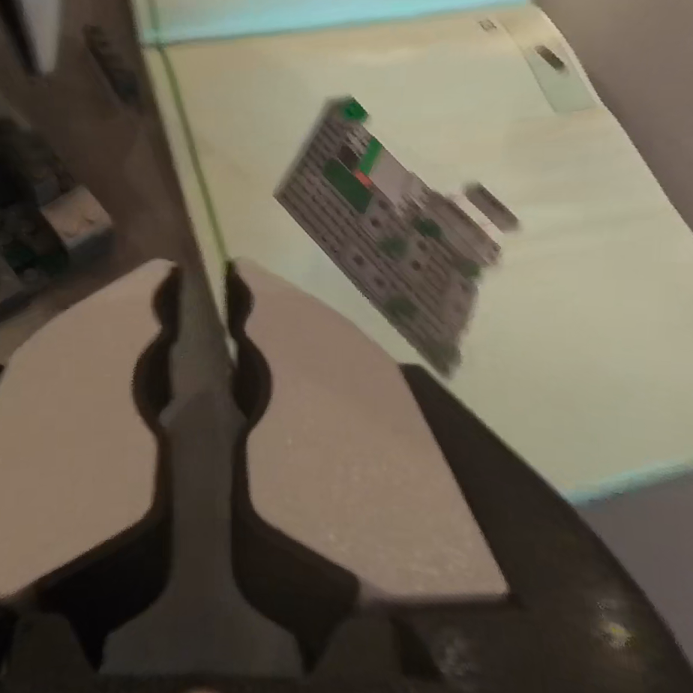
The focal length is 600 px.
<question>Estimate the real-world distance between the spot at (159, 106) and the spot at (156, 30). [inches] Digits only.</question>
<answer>1.4</answer>
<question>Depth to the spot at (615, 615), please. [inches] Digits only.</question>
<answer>2.8</answer>
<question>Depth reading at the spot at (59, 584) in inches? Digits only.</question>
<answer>2.4</answer>
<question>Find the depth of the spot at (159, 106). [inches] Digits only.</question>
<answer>8.2</answer>
